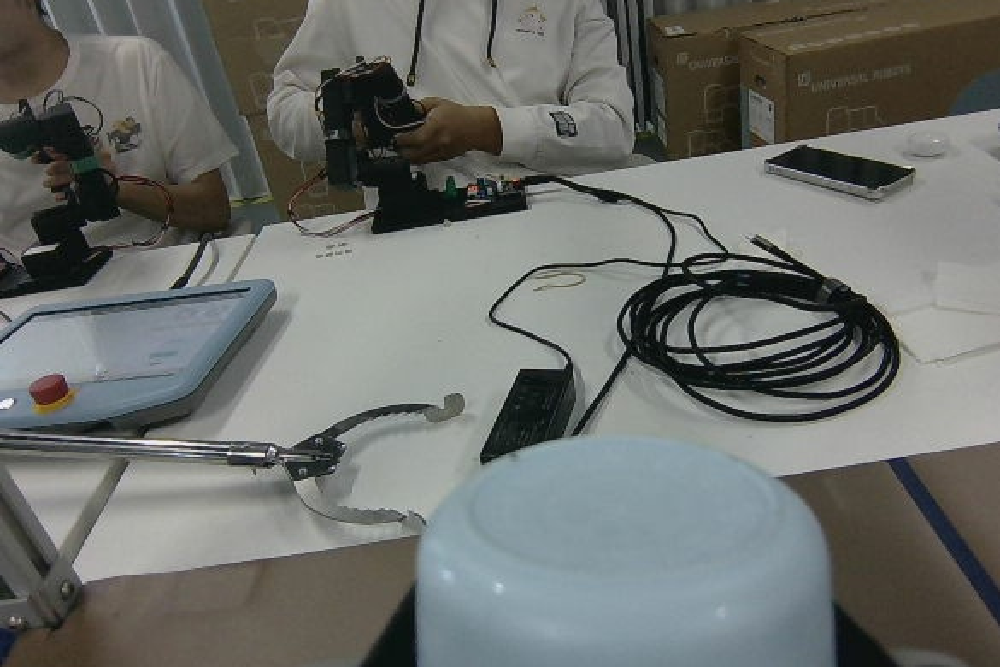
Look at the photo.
Pointing the TCP at the light blue IKEA cup means moving it in the image up.
From where the picture was taken, the light blue IKEA cup is about 3.9 inches away.
